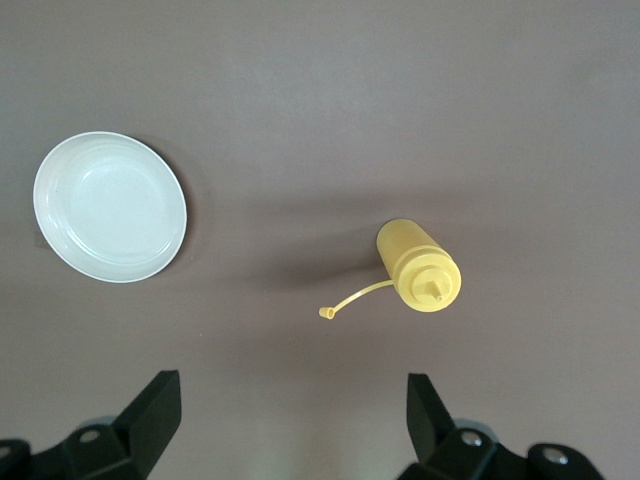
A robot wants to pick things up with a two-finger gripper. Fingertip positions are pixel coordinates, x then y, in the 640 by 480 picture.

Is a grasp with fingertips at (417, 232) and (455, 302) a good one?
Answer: Yes

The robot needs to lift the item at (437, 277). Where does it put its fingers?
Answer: [[413, 311], [436, 237]]

